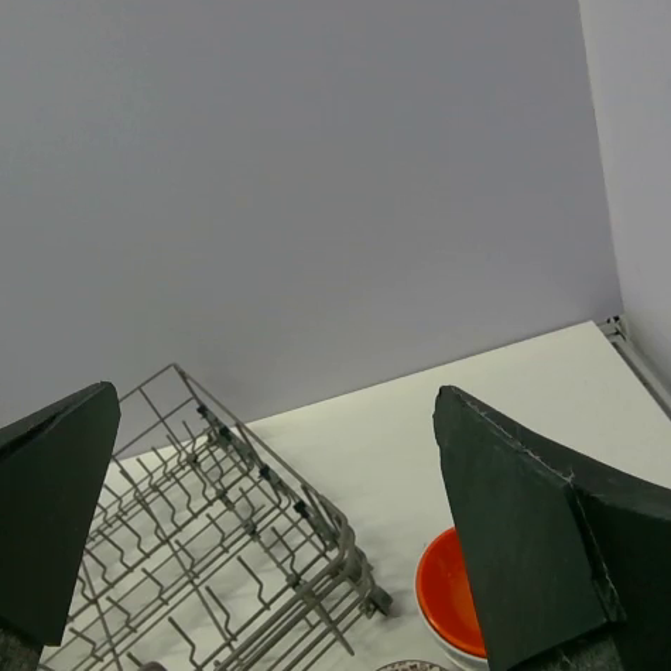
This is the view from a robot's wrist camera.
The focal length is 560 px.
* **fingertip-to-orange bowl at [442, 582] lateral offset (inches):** right: 5.2
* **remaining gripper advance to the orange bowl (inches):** 2.1
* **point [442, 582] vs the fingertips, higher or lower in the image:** lower
